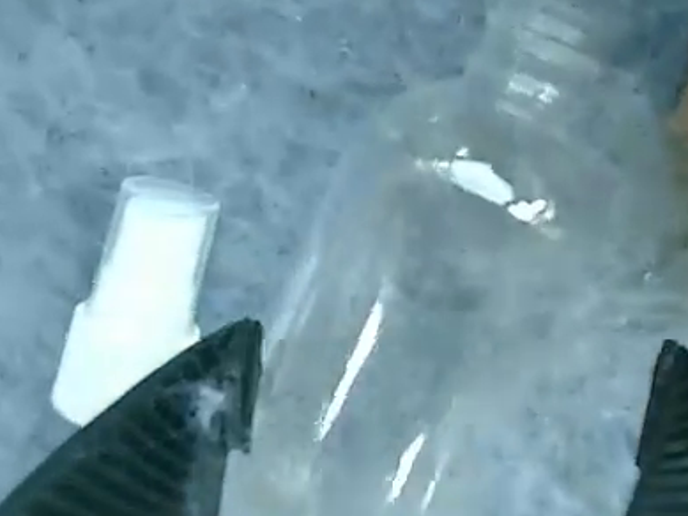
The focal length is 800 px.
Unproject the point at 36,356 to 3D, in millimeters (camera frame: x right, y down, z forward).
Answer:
(-59, 19, 155)

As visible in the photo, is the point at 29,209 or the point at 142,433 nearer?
the point at 142,433

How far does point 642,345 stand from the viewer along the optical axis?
0.139 metres

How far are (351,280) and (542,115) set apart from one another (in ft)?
0.143

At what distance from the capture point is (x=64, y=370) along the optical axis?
13.8 cm

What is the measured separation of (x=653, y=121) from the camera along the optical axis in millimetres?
130

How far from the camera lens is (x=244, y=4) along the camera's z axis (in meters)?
0.134

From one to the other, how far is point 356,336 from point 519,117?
1.90 inches

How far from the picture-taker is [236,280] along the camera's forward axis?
14.6 centimetres

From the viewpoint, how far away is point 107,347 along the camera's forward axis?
13.3 cm

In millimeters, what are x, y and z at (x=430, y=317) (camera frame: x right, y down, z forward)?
(15, 10, 142)

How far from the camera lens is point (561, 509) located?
14.8 cm

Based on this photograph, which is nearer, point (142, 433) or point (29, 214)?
point (142, 433)

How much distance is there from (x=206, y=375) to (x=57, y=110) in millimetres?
65

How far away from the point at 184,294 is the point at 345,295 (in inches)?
1.11

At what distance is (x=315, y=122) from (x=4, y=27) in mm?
58

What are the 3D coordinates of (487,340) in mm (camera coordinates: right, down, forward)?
(25, 14, 142)

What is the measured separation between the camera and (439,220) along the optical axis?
0.138 m

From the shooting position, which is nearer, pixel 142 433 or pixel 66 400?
pixel 142 433

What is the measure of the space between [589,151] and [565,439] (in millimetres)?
51

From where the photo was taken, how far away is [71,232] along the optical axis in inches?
5.81
